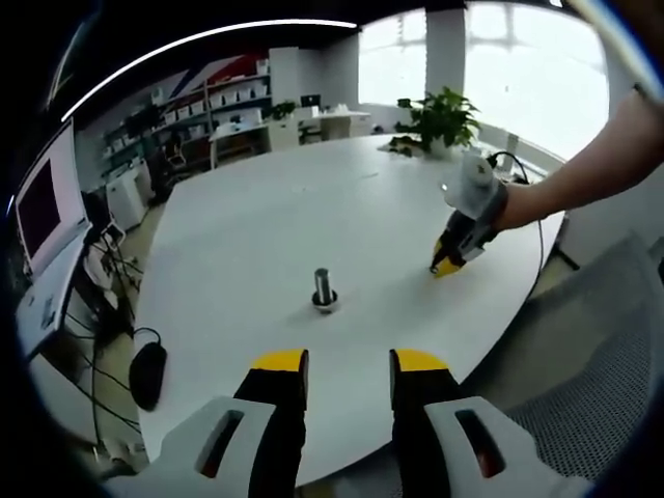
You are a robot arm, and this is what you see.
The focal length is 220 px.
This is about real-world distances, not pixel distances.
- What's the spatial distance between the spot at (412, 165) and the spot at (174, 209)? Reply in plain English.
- Roughly 91.9 centimetres.
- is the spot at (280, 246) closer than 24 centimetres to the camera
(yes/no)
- no
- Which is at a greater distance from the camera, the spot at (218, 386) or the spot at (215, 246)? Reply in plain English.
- The spot at (215, 246) is deeper.
